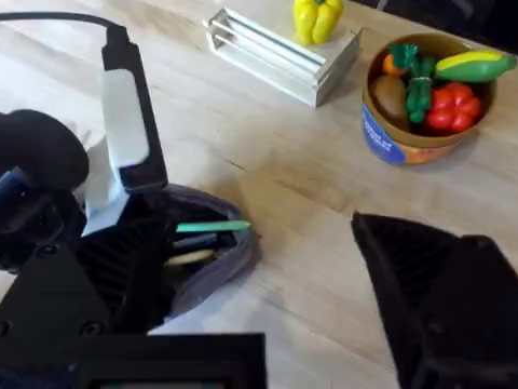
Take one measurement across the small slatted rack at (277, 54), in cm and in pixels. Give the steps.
Actual size ≈ 20.0 cm
Edges: (211, 48), (348, 69)
Size in the image = √((348 − 211)² + (69 − 48)²) = 139 px
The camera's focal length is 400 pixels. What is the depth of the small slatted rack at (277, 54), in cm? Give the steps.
Depth = focal length × actual size ÷ size in the image = 400 × 20.0 ÷ 139 = 57.6 cm
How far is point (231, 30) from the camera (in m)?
0.557
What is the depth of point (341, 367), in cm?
42.8
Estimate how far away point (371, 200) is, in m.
0.489
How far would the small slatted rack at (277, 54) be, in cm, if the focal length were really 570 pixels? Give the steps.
Depth = focal length × actual size ÷ size in the image = 570 × 20.0 ÷ 139 = 82.0 cm
